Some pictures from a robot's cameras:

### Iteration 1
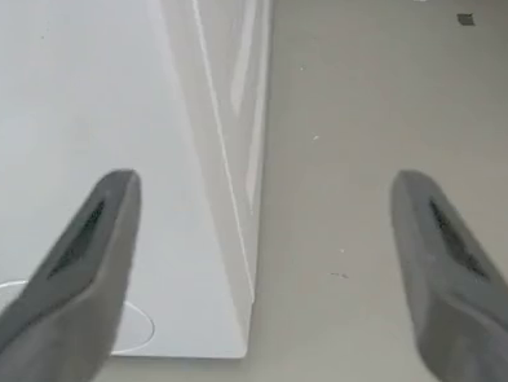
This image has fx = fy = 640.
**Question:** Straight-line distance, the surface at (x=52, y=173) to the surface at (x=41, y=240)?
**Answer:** 0.063 m


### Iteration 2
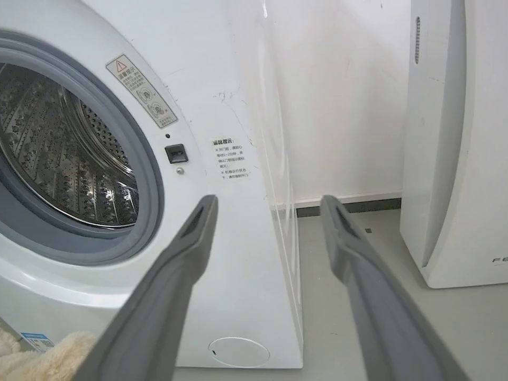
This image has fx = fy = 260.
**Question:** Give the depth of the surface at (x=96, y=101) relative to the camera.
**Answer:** 0.286 m

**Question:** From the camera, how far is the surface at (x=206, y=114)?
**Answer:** 0.262 m

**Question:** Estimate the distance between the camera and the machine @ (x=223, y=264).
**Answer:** 0.367 m


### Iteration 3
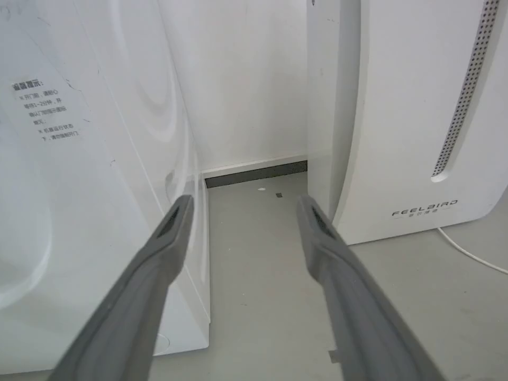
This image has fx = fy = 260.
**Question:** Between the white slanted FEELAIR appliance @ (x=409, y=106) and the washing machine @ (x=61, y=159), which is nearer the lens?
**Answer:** the washing machine

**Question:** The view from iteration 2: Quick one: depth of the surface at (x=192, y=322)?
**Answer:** 0.450 m

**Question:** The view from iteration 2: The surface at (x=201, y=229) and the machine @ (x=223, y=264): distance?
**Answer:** 0.291 m

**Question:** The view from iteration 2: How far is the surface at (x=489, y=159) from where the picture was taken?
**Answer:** 0.401 m

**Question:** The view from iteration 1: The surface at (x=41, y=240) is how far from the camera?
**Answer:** 0.347 m

